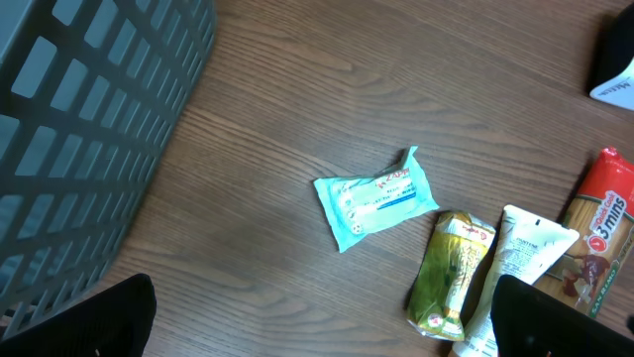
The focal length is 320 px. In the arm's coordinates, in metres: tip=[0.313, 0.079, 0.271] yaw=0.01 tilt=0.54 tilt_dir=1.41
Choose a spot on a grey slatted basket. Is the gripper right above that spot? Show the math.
Grey slatted basket: at (104, 59)
Going straight down, the gripper lands at: (292, 228)
Gap right in the picture ≈ -0.111 m
Gap up in the picture ≈ 0.107 m
Picture right, in the arm's axes = (cos(yaw), sin(yaw)) = (cos(0.01), sin(0.01)) = (1.000, 0.010)
Picture up, in the arm's axes = (-sin(yaw), cos(yaw)) = (-0.010, 1.000)
Move = gap right × picture right + gap up × picture up = -0.111 × (1.000, 0.010) + 0.107 × (-0.010, 1.000) = (-0.112, 0.106) m
Target = tip + move = (0.313, 0.079) + (-0.112, 0.106) = (0.201, 0.185) m
Length of the move = √((-0.112)² + 0.106²) = 0.154 m
Lined up (within 0.02 m)? 0.154 ≥ 0.02, so no
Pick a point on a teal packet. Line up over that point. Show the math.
Teal packet: at (369, 203)
Going straight down, the gripper lands at: (292, 228)
Gap right in the picture ≈ 0.081 m
Gap up in the picture ≈ 0.028 m
Picture right, in the arm's axes = (cos(yaw), sin(yaw)) = (cos(0.01), sin(0.01)) = (1.000, 0.010)
Picture up, in the arm's axes = (-sin(yaw), cos(yaw)) = (-0.010, 1.000)
Move = gap right × picture right + gap up × picture up = 0.081 × (1.000, 0.010) + 0.028 × (-0.010, 1.000) = (0.081, 0.029) m
Target = tip + move = (0.313, 0.079) + (0.081, 0.029) = (0.394, 0.108) m
Length of the move = √(0.081² + 0.029²) = 0.086 m
Lined up to begin with (within 0.02 m)? 0.086 ≥ 0.02, so no
